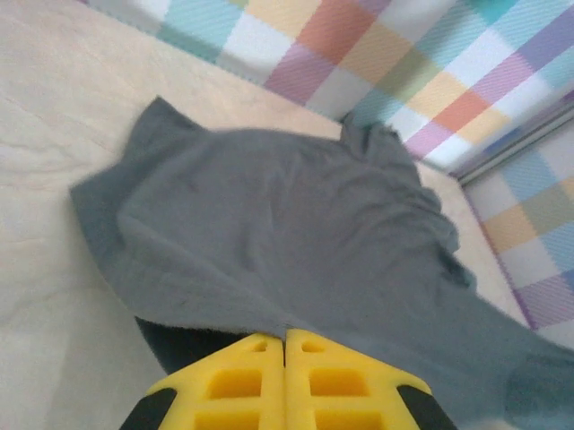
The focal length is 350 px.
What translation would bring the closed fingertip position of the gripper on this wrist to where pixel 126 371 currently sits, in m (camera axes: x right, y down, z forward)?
(-0.110, 0.074, 0.152)

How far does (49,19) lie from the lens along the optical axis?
1.215 feet

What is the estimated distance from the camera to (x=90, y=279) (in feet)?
0.858

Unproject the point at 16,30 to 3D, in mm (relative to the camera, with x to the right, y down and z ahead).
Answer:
(-258, -181, 339)

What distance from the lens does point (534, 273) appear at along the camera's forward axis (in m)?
0.747

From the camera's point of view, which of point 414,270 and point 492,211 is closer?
point 414,270

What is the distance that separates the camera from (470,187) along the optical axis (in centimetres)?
89.5

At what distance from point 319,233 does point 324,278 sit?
0.059 m

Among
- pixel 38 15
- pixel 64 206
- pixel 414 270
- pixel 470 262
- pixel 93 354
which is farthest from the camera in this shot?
pixel 470 262

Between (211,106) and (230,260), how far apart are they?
0.746ft

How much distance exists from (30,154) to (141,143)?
0.093m

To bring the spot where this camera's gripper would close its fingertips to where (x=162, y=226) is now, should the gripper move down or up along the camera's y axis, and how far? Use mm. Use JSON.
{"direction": "up", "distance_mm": 27}

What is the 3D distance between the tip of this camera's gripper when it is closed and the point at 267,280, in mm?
245

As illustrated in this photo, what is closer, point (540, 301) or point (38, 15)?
point (38, 15)

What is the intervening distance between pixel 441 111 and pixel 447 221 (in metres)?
0.233

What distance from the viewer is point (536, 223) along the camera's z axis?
0.761 meters

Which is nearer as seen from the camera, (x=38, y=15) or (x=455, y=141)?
(x=38, y=15)

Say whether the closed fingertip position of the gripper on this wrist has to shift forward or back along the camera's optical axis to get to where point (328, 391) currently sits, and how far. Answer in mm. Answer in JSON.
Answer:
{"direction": "back", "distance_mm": 21}

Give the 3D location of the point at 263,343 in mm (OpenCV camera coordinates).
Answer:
(-4, 30, 82)

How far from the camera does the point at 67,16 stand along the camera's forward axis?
1.269ft

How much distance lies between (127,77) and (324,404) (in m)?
0.422

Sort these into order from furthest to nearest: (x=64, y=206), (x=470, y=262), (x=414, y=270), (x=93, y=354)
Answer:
1. (x=470, y=262)
2. (x=414, y=270)
3. (x=64, y=206)
4. (x=93, y=354)

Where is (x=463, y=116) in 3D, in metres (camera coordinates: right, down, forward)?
(0.373, -0.206, 0.719)

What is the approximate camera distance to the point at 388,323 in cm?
41.1

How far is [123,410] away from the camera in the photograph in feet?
0.761

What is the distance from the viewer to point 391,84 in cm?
61.8

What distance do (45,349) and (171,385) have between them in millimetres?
215
